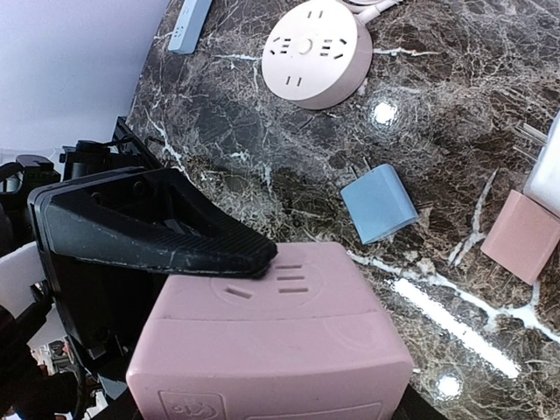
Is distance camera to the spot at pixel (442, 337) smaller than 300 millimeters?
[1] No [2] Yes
[2] Yes
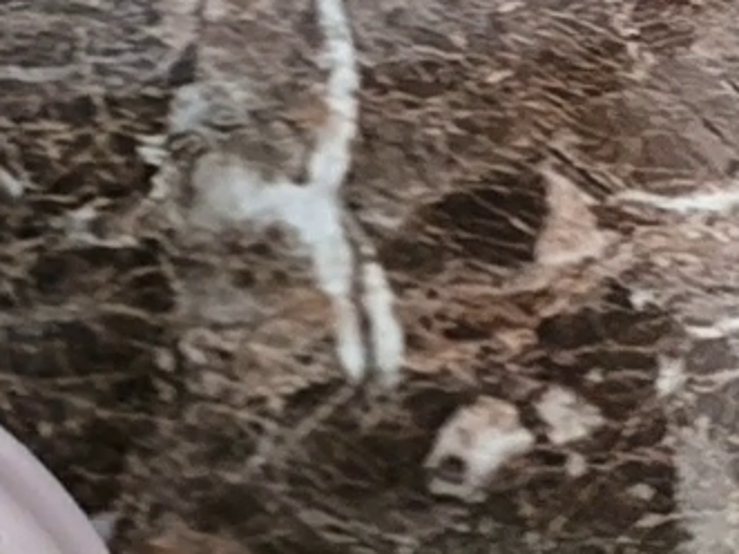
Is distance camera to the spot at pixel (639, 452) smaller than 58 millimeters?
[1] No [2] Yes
[1] No
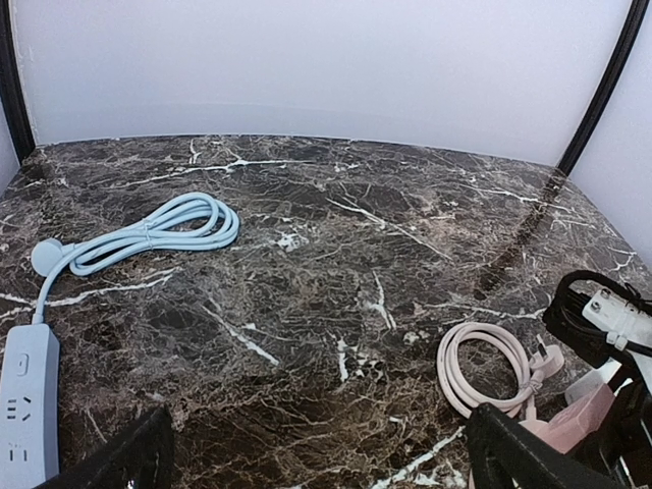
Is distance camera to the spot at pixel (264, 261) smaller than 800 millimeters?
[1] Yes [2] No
[1] Yes
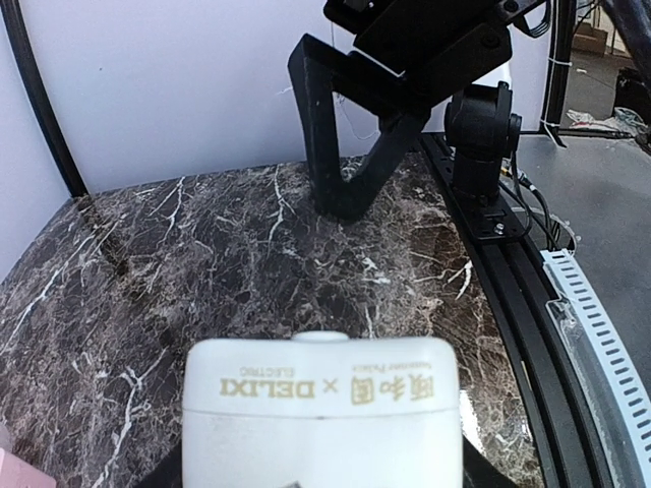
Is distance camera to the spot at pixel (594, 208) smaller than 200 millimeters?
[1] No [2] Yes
[1] No
